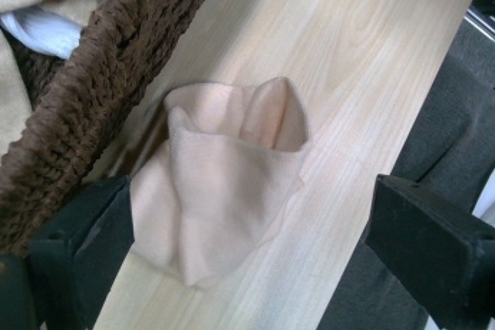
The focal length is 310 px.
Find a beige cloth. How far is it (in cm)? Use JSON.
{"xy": [218, 181], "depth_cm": 15.1}
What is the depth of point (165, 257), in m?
0.17
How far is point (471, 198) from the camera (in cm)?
31.5
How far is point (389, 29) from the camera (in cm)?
22.7
